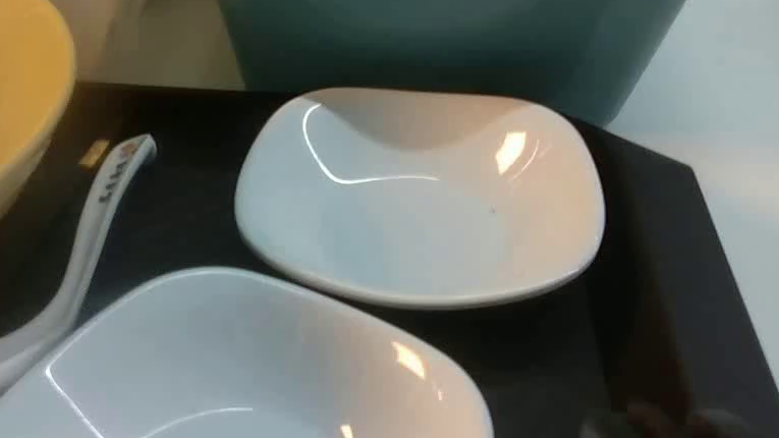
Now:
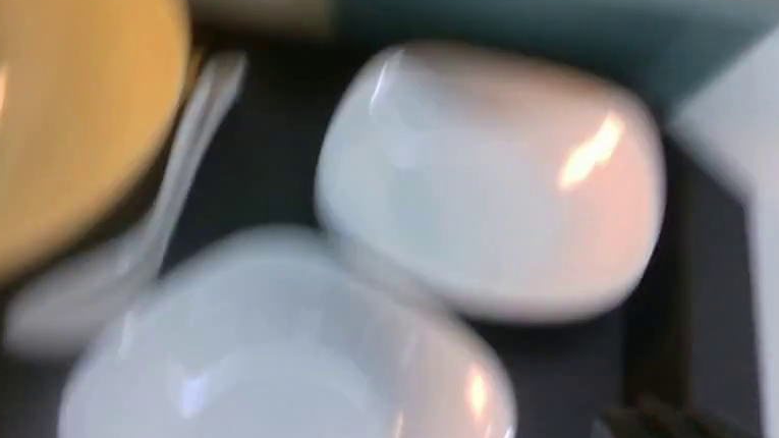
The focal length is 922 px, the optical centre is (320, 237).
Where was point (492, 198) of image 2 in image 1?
[428, 214]
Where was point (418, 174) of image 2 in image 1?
[346, 199]
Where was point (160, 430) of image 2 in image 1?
out of view
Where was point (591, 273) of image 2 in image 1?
[542, 258]
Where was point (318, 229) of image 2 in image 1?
[246, 268]
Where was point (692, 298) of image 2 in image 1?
[657, 271]
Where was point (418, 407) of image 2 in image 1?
[374, 403]
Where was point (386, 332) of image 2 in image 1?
[329, 334]
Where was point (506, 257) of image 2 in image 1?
[452, 266]
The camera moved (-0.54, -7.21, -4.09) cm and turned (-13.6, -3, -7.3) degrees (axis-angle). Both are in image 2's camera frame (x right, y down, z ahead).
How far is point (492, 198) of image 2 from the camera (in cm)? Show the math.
Same point in image 1: (428, 214)
Lens distortion: small
Without the rotation = (428, 214) rotated by (13.6, 3, 7.3) degrees = (498, 7)
Parallax in y = 7 - 198 = -191 px
Pixels from centre = 7 - 237 = -230 px
Depth = (focal length · move down - pixels from centre · move ahead) / parallax = (922 · (-7.21) - (-230) · (-4.09)) / (-191) = (-6647.62 - 940.7) / (-191) = -7588.32 / (-191) = 39.7 cm
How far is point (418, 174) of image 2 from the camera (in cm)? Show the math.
Same point in image 1: (346, 199)
Lens distortion: small
Without the rotation = (346, 199) rotated by (13.6, 3, 7.3) degrees = (416, -20)
Parallax in y = -20 - 174 = -194 px
Pixels from centre = -20 - 237 = -257 px
Depth = (focal length · move down - pixels from centre · move ahead) / parallax = (922 · (-7.21) - (-257) · (-4.09)) / (-194) = (-6647.62 - 1051.13) / (-194) = -7698.75 / (-194) = 39.7 cm
